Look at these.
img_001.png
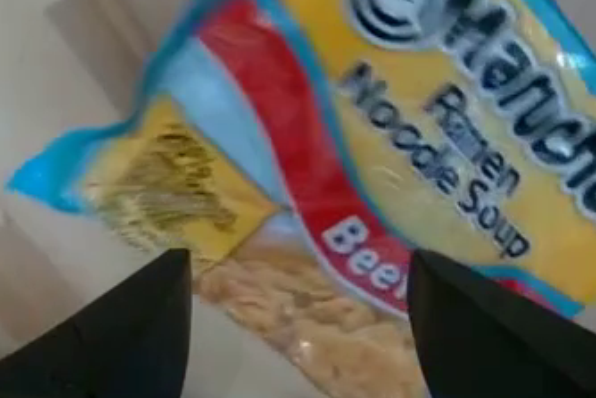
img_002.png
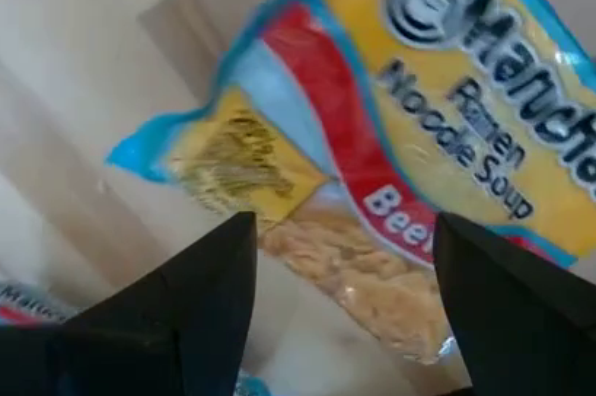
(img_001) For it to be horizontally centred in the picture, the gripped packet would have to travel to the left.
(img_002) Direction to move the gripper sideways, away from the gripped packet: left.
